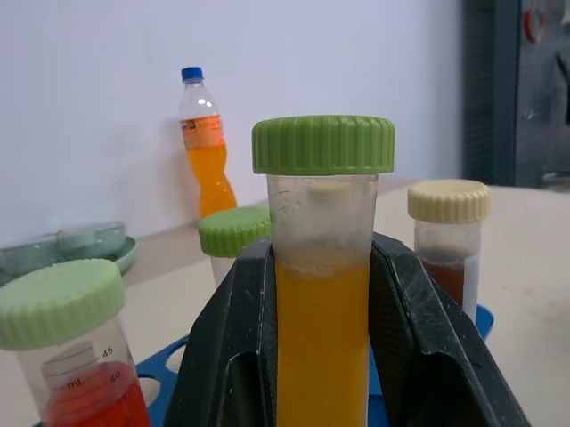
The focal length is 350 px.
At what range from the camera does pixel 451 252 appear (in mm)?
167

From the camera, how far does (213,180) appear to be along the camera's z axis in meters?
0.580

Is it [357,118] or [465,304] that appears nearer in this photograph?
[357,118]

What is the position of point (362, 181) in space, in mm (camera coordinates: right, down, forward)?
(17, -7, 78)

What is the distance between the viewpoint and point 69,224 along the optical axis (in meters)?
0.542

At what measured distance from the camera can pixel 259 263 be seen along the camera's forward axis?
0.258ft

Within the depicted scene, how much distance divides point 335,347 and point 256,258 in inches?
1.13

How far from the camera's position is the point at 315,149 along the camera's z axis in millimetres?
72

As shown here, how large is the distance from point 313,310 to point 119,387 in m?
0.079

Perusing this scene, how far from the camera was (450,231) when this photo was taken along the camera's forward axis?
0.163 meters

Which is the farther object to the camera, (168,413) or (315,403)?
(315,403)

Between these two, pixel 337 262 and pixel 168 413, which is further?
pixel 337 262

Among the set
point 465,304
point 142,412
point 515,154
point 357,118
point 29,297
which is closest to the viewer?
point 357,118

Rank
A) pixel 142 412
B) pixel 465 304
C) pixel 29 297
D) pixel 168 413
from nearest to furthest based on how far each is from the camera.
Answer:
pixel 168 413
pixel 29 297
pixel 142 412
pixel 465 304

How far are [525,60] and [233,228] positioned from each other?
3.936ft

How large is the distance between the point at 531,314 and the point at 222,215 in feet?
0.803

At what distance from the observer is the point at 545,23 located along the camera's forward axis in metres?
1.036

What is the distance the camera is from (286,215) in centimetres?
8.1

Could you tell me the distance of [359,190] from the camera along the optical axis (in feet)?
0.257

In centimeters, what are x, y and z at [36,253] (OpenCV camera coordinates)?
(-30.4, 4.8, 42.0)

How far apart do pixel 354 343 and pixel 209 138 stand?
1.691 ft

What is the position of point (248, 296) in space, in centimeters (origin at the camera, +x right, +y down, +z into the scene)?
(-0.7, 1.6, 6.8)
